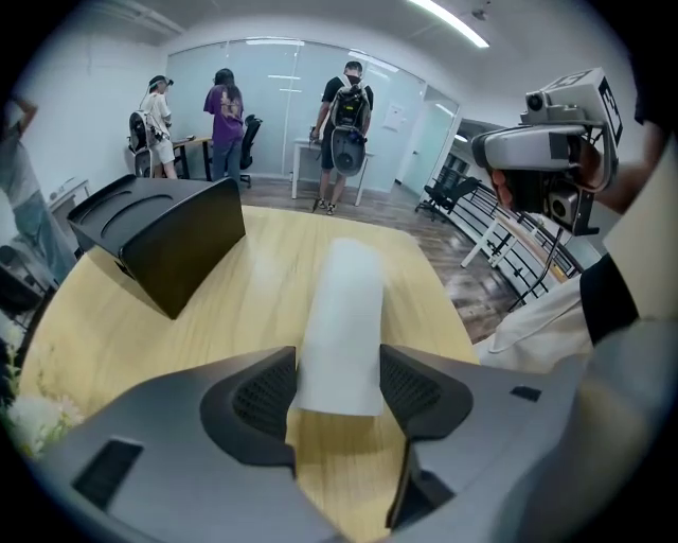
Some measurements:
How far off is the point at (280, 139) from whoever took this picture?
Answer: about 239.8 cm
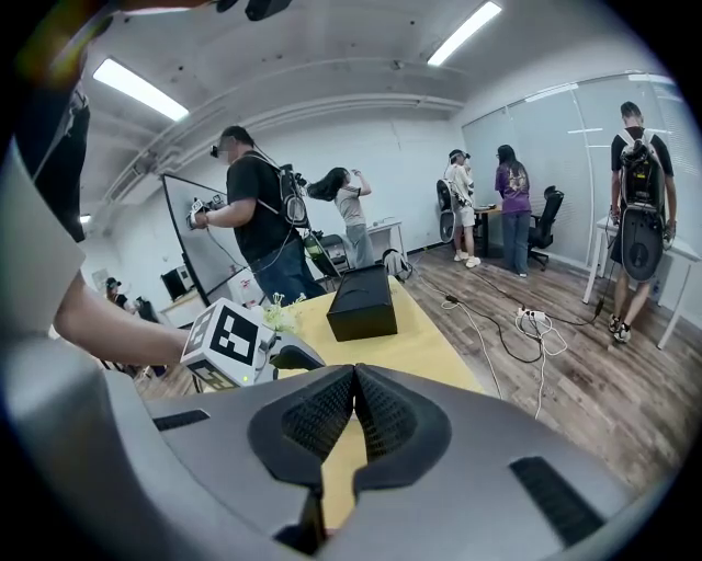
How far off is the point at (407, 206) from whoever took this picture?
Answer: about 319.4 cm
